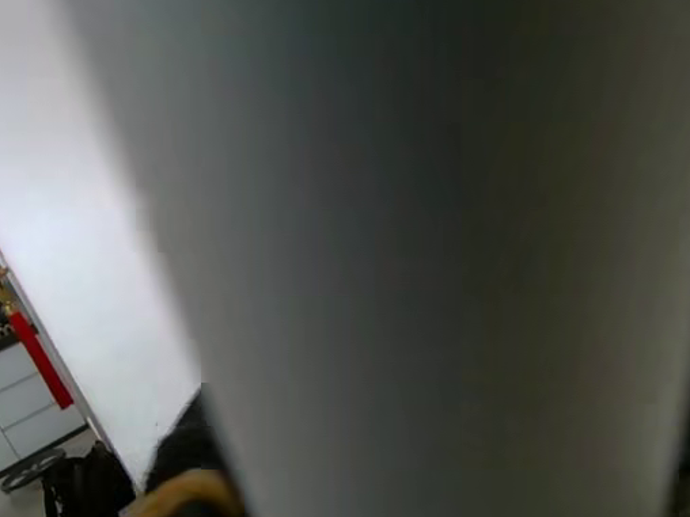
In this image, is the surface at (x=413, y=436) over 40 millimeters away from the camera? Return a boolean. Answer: true
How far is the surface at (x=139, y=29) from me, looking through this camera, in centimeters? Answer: 6
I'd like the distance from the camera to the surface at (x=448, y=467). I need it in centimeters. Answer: 6
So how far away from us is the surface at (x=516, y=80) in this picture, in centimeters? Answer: 5
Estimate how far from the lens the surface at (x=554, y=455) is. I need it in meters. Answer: 0.06
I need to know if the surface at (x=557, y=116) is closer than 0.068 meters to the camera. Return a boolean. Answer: true
